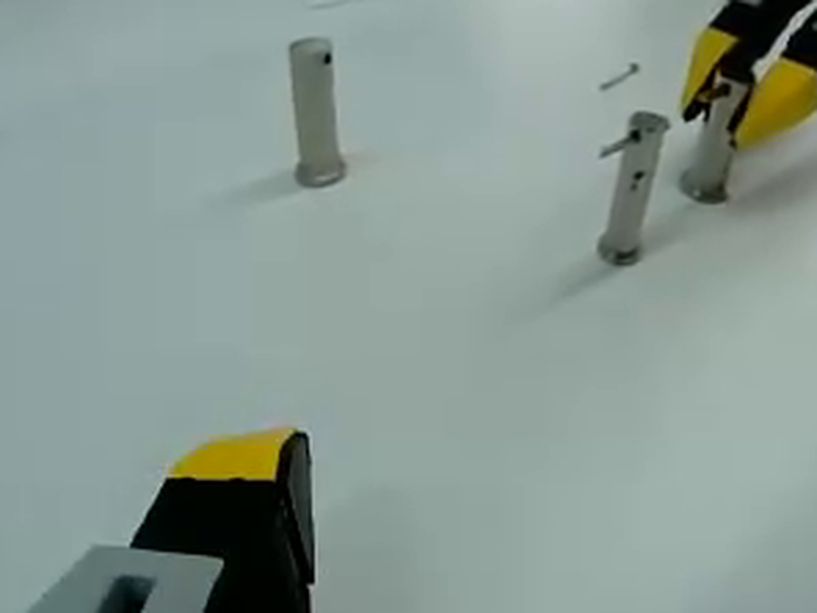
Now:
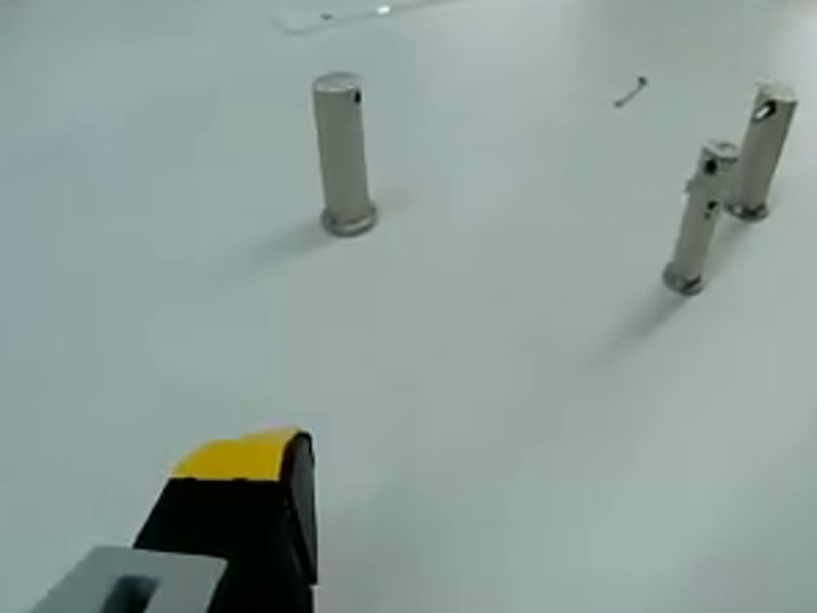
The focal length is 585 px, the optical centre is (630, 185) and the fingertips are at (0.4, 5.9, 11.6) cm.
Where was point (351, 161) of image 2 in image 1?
[321, 117]
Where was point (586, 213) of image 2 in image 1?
[542, 184]
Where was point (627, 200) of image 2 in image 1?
[587, 174]
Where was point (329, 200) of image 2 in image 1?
[303, 153]
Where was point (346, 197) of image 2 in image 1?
[316, 150]
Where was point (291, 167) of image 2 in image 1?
[276, 124]
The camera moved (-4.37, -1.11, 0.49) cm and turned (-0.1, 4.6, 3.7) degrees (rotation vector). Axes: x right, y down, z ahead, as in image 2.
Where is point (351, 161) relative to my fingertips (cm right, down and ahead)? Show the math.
Match in image 1: (321, 117)
Lens distortion: too large to triangulate
Depth by eye ≈ 21.1 cm
Right of the camera ≈ -10.9 cm
Down from the camera ≈ -1.0 cm
From the fingertips = (right, down, depth) - fingertips = (-10.9, -1.0, 21.1) - (0.4, 5.9, 11.6) = (-11.3, -6.9, 9.5) cm
Between the fingers? no
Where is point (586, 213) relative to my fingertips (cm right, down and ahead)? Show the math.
Match in image 1: (542, 184)
Lens distortion: small
With the camera's turn undone = (542, 184) rotated by (0.1, -4.6, -3.7) degrees = (493, 190)
Parallax in x = 493 - 586 = -93 px
Pixels from centre = 493 - 630 = -137 px
Depth = (focal length · move right - pixels from centre · move ahead) / parallax = (585 · (-4.37) - (-137) · 0.49) / (-93) = (-2556.45 - (-67.13)) / (-93) = -2489.32 / (-93) = 26.8 cm
Right of the camera = (x - centre x) · depth / focal length = (586 - 630) · 26.8 / 585 = -2.0 cm
Down from the camera = (y - centre y) · depth / focal length = (213 - 185) · 26.8 / 585 = 1.3 cm
From the fingertips = (right, down, depth) - fingertips = (-2.0, 1.3, 26.8) - (0.4, 5.9, 11.6) = (-2.4, -4.6, 15.2) cm
Between the fingers? no
